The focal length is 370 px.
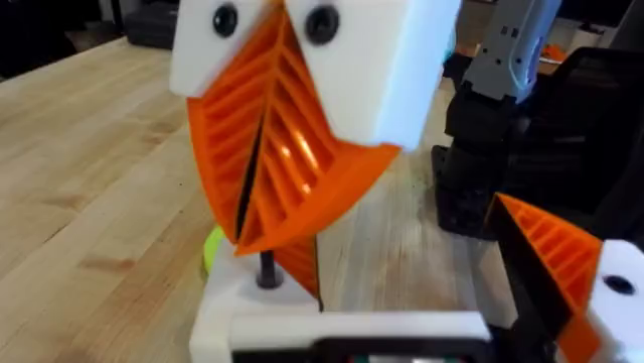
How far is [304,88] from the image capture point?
112 millimetres

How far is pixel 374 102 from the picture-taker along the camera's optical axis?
0.319ft

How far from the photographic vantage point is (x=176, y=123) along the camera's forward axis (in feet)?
1.83

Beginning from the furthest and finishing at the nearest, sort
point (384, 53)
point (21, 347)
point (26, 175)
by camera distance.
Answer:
point (26, 175) > point (21, 347) > point (384, 53)

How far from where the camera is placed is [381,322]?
0.349 feet

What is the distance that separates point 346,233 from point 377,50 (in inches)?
12.75

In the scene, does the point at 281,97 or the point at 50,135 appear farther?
the point at 50,135

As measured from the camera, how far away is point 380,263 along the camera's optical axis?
0.38 m

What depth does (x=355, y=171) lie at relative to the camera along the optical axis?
0.365 ft

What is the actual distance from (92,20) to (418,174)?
249.1cm

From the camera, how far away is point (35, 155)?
0.45 meters

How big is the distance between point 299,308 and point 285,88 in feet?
0.24

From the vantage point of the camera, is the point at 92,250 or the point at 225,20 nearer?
the point at 225,20

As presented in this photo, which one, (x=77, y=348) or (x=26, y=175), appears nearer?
(x=77, y=348)

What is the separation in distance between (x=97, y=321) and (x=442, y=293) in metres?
0.30

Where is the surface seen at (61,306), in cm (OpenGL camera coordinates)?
(-20.7, -9.7, -29.5)

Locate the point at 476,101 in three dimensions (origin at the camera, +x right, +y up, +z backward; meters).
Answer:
(0.176, 0.093, -0.409)

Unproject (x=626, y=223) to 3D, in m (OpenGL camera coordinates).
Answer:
(0.179, -0.022, -0.214)

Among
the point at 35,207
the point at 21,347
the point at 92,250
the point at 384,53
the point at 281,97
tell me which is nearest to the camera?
the point at 384,53

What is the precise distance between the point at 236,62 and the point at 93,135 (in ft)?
1.53

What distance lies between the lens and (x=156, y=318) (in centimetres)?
29.6

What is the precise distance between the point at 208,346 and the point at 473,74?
15.45 inches

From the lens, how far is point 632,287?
0.08 meters
